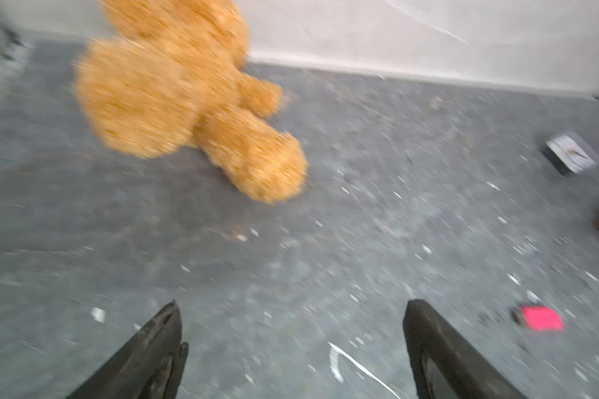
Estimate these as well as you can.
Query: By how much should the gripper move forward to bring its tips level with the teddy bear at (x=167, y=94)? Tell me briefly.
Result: Estimated 0.129 meters.
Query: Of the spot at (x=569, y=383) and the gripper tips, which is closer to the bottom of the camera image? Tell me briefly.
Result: The spot at (x=569, y=383) is nearer the bottom of the camera image than the gripper tips.
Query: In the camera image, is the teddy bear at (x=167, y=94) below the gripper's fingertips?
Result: No.
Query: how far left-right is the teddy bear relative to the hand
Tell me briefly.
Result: 0.087 meters to the left or so.
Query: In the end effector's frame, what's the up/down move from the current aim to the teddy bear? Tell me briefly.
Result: Just 0.040 meters up.
